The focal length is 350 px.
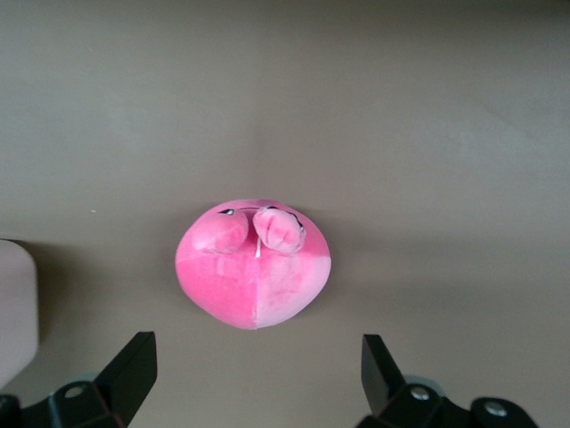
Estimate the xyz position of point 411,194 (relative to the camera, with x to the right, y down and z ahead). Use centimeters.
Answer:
(18.0, -2.8, 49.5)

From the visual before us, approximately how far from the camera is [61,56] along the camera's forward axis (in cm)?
47.1

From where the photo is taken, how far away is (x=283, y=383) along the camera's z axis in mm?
526

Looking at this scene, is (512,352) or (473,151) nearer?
(473,151)

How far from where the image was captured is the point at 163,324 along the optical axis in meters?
0.52

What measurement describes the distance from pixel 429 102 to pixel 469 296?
28.5 centimetres

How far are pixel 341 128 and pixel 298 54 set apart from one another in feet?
0.37

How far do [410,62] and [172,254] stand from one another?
16.77 inches

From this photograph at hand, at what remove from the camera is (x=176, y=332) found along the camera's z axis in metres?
0.52

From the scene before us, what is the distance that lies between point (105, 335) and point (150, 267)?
12.7 centimetres

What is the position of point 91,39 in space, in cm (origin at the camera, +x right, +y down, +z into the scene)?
(-26.0, -23.5, 46.9)

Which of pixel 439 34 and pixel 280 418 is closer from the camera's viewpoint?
pixel 439 34

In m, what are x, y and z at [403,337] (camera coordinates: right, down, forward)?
(0.177, 0.184, 0.518)

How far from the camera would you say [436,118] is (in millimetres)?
483

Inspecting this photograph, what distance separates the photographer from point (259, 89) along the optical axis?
1.566 ft

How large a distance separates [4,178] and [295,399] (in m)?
0.53

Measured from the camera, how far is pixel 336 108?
481 millimetres

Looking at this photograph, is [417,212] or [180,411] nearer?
[417,212]

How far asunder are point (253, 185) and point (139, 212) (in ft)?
0.55

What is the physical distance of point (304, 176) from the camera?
491mm

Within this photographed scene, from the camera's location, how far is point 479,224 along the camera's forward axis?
1.641 ft
